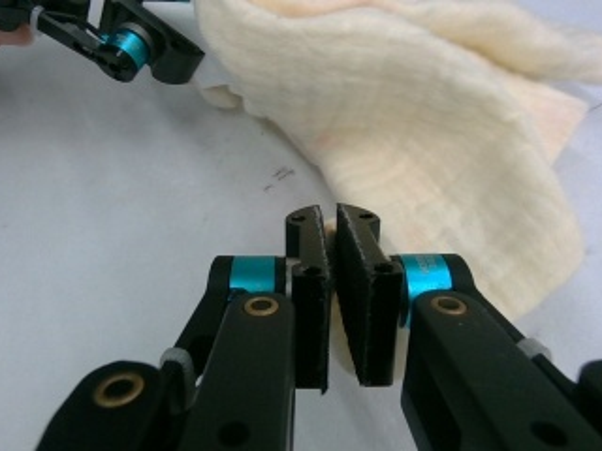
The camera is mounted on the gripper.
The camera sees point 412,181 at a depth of 0.161m.
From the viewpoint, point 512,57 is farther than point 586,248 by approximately 0.026m.
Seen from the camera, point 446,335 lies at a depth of 0.063m.
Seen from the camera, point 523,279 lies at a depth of 0.125m.
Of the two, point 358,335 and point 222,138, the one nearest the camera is point 358,335.
